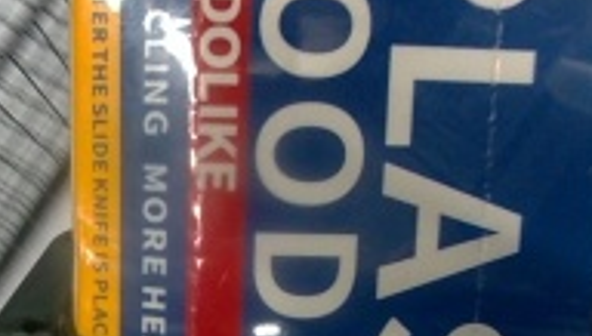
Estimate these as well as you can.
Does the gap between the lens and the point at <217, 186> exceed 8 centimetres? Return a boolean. false
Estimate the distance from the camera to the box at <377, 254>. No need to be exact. 6 centimetres, roughly.
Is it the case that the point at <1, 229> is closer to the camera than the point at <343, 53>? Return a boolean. false
